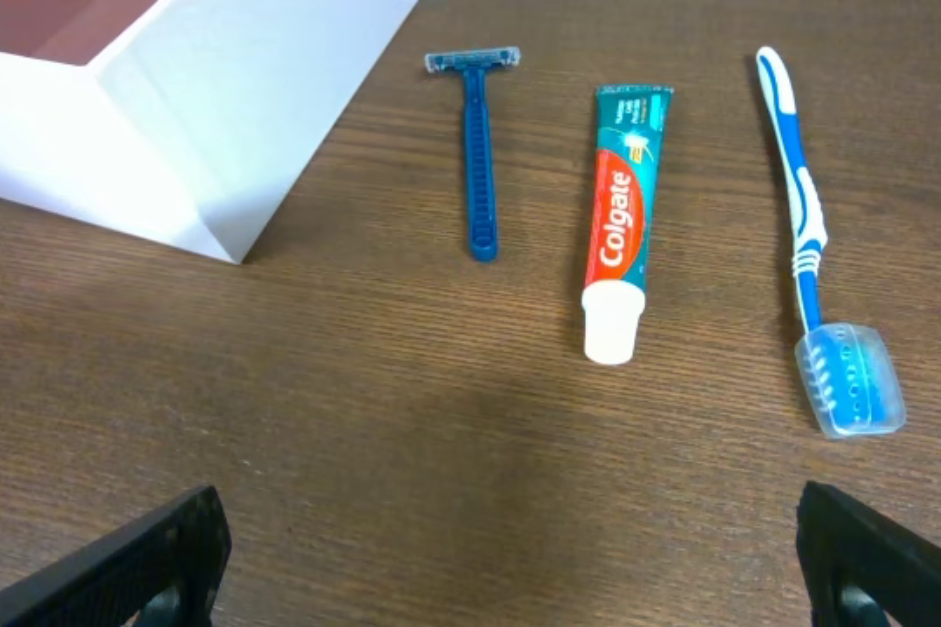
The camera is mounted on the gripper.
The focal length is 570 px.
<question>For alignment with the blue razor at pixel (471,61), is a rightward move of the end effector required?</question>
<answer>Nope</answer>
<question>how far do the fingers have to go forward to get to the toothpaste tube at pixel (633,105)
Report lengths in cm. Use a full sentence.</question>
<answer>Along the gripper's pointing direction, the toothpaste tube at pixel (633,105) lies ahead of the fingertips by 19.4cm.</answer>
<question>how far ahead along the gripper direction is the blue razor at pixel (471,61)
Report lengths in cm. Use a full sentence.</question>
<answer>For the fingertips to be even with the blue razor at pixel (471,61), the arm must advance 23.4cm.</answer>
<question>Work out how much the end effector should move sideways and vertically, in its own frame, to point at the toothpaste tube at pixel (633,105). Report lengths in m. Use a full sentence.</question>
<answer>Aligning the claw with the toothpaste tube at pixel (633,105) in the gripper's own frame takes 0.058m right and 0.051m up.</answer>
